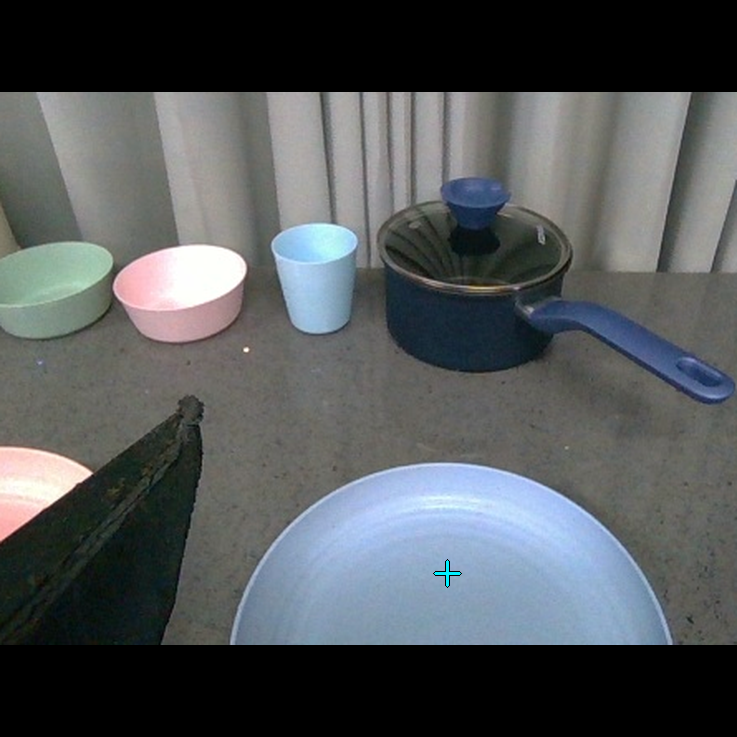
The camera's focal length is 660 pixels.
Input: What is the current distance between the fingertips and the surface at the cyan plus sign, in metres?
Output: 0.316 m
